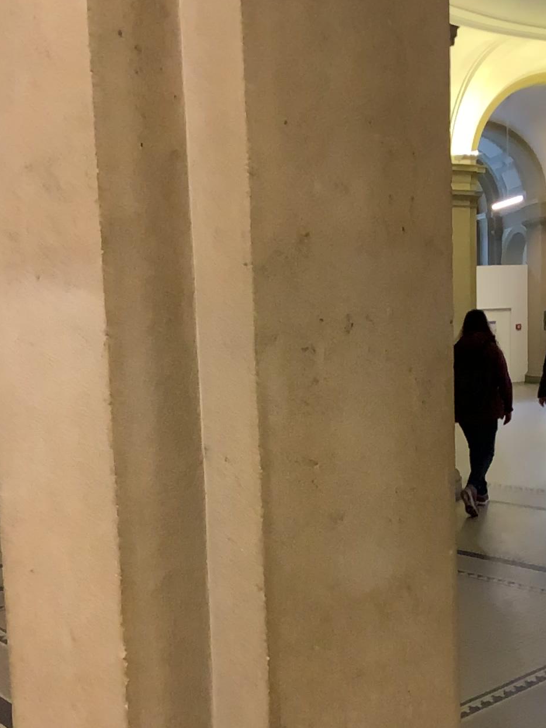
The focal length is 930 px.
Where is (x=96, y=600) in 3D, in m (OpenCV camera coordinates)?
(-0.34, 0.45, 1.77)

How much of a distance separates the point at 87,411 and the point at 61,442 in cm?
11

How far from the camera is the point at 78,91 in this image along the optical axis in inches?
66.6

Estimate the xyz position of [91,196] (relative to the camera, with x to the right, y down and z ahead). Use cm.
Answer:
(-32, -29, 169)

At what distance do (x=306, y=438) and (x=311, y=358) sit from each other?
15 centimetres

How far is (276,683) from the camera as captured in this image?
1.69m

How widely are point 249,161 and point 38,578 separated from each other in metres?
0.95

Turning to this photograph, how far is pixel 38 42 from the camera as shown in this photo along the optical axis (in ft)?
5.79

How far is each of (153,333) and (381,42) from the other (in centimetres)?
72

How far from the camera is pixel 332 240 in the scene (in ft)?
5.77

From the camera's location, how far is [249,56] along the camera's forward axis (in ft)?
5.33

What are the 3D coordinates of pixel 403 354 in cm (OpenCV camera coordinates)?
(26, -2, 185)

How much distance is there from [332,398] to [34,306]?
61 cm

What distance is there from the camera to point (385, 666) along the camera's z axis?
1.85m

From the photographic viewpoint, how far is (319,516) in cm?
175

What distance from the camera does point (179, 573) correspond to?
1799 mm

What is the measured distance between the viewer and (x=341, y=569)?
5.86 ft
